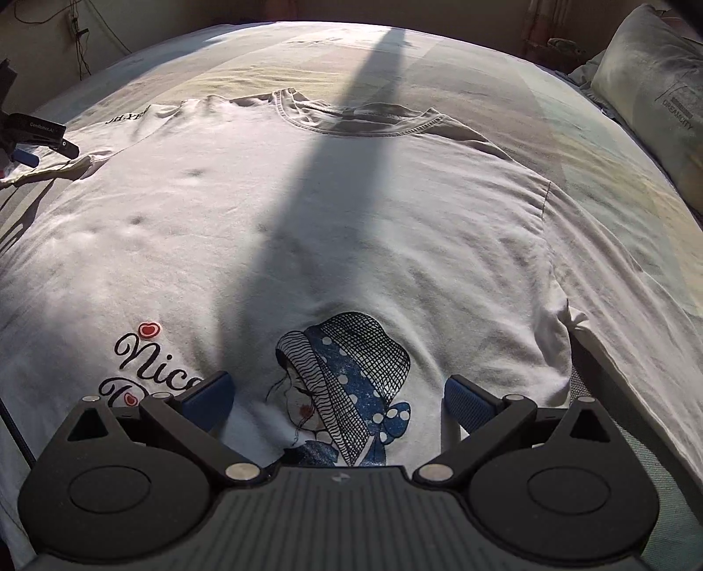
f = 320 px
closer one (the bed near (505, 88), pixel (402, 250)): Pixel (402, 250)
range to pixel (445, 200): 9 inches
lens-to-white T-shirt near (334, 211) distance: 8 inches
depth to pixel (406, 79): 16 inches
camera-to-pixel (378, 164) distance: 10 inches
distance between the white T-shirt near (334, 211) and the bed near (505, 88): 20 inches
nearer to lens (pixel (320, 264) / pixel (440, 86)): Pixel (320, 264)
